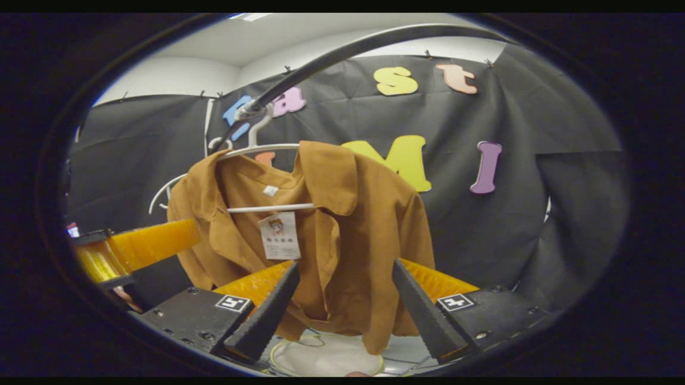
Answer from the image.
Q: For my depth test, please say which of the spot at <305, 73> and the spot at <367, 88> is the farther object.
A) the spot at <305, 73>
B) the spot at <367, 88>
A: B
Q: For my depth test, please say which of the spot at <284, 83> and the spot at <345, 137> is the farther object.
A) the spot at <345, 137>
B) the spot at <284, 83>
A: A
Q: For my depth test, please say which of the spot at <268, 92> and the spot at <392, 140> is the farther object.
A) the spot at <268, 92>
B) the spot at <392, 140>
A: B
Q: What's the distance from my viewpoint to the spot at <315, 89>?
A) 957 millimetres
B) 4140 millimetres
C) 1991 millimetres
D) 8609 millimetres
A: A
Q: What's the as-the-crow-flies distance from the spot at <305, 73> to the spot at <392, 140>?
A) 1992 millimetres
B) 1009 millimetres
C) 718 millimetres
D) 1418 millimetres
A: C
Q: What is the distance between the spot at <284, 83> and the spot at <367, 88>, measured point to point?
A) 2061 millimetres
B) 807 millimetres
C) 505 millimetres
D) 1290 millimetres
A: B
Q: Roughly how far is the spot at <315, 89> from the spot at <345, 137> in the actual scene?
A) 623 millimetres
B) 1636 millimetres
C) 1010 millimetres
D) 385 millimetres
A: D
